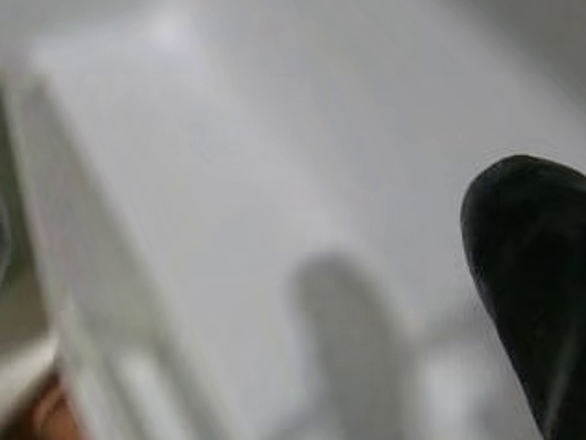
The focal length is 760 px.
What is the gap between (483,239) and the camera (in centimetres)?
10.3

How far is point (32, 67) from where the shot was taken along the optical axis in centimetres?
31.7

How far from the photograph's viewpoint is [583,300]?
8.0 cm

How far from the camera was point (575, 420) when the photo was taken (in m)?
0.083

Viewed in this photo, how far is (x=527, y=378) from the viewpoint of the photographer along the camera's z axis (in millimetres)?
91

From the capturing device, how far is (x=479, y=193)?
0.343ft
